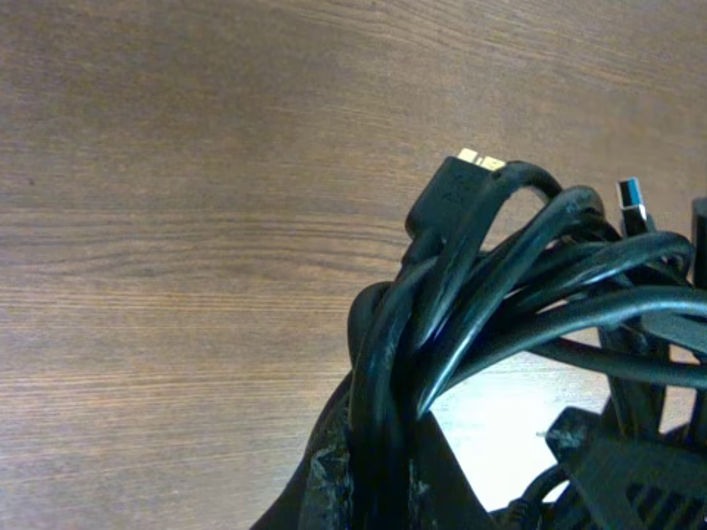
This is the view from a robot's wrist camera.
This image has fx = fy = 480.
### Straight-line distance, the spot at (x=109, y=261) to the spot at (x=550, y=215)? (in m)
Approximately 0.255 meters.

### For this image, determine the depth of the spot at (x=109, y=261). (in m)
Approximately 0.279 meters.

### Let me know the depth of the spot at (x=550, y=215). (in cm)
Approximately 9.6 centimeters.

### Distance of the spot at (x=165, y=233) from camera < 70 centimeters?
Yes.

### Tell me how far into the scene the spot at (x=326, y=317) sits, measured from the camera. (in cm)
Approximately 31.7 centimeters.

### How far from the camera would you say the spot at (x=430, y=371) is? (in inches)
Approximately 3.3 inches.

